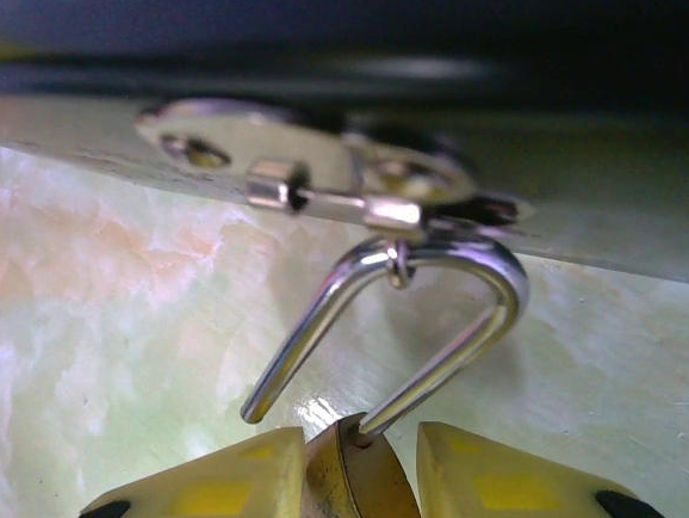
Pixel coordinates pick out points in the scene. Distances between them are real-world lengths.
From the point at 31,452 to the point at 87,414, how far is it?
3.4cm

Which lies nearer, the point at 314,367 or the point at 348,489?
the point at 348,489

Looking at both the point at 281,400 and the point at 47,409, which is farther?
the point at 47,409

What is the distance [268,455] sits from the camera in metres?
0.08

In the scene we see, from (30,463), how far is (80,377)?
41 mm

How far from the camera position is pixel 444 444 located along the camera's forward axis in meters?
0.08

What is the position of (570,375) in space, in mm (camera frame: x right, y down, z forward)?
(44, 23, 90)

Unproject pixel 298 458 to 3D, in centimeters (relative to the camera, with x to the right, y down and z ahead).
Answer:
(-0.8, 3.6, 8.2)

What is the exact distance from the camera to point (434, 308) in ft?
0.34

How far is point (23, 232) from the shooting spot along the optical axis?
18.0cm

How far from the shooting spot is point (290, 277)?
0.399 ft

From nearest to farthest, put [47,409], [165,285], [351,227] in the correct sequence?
[351,227] < [165,285] < [47,409]

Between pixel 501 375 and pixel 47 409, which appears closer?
pixel 501 375

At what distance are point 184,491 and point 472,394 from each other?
5.9 centimetres

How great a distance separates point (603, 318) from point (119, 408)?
0.458 feet

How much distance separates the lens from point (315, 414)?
11.5 cm

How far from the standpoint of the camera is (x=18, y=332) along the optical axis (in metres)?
0.18

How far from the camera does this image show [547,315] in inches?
3.64

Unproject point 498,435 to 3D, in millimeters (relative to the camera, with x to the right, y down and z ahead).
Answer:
(32, 36, 95)

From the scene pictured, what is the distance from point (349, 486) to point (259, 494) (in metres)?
0.02

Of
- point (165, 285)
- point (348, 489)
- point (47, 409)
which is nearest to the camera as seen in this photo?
point (348, 489)

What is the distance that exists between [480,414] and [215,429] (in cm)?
7.4

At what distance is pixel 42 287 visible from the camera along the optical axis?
0.17 meters
